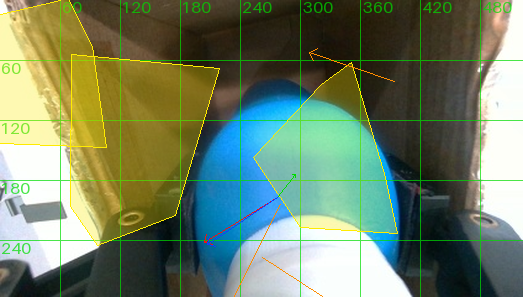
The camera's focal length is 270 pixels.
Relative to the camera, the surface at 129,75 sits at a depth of 10.0 cm.
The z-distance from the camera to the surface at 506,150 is 24.3 cm.
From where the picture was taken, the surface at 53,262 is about 31.3 cm away.
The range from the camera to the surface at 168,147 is 12.5 cm.
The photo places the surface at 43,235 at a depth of 30.1 cm.
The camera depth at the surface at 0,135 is 26.4 cm.
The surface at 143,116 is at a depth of 10.5 cm.
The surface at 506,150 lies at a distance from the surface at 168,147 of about 29.2 cm.
